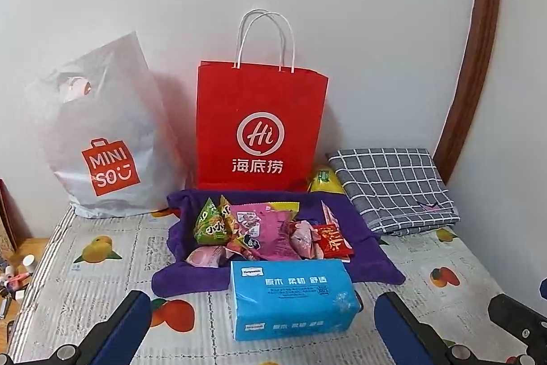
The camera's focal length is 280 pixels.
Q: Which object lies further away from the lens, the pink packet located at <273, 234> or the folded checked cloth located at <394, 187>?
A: folded checked cloth
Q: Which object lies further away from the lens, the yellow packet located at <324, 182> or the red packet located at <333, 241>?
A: yellow packet
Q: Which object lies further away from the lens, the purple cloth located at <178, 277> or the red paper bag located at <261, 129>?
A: red paper bag
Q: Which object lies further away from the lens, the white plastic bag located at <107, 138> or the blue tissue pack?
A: white plastic bag
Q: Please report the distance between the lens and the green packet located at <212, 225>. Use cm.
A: 40.3
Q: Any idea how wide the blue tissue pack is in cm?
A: 9.8
